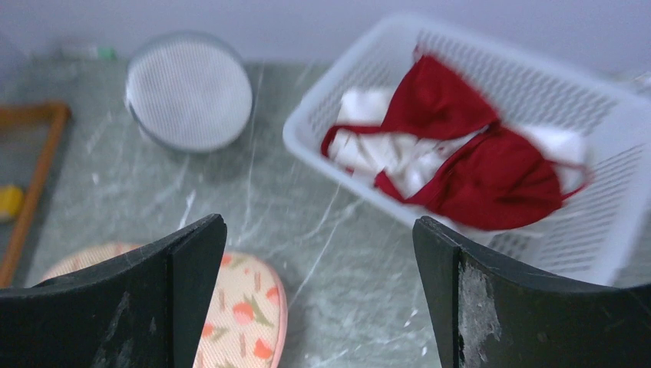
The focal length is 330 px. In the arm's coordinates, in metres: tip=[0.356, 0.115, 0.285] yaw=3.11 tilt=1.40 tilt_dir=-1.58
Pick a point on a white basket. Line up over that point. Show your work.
White basket: at (541, 91)
Spot straight below the gripper: (356, 317)
Offset right in the image ≈ 0.240 m
Offset up in the image ≈ 0.241 m
Image right, in the arm's axes = (cos(yaw), sin(yaw)) = (cos(3.11), sin(3.11)) = (-1.000, 0.032)
Image up, in the arm's axes = (-sin(yaw), cos(yaw)) = (-0.032, -1.000)
Move = offset right × image right + offset up × image up = 0.240 × (-1.000, 0.032) + 0.241 × (-0.032, -1.000) = (-0.248, -0.233) m
New position = tip + move = (0.356, 0.115) + (-0.248, -0.233) = (0.108, -0.118) m
Distance to move = √((-0.248)² + (-0.233)²) = 0.340 m
Lined up before the move (within 0.02 m)? 0.340 ≥ 0.02, so no
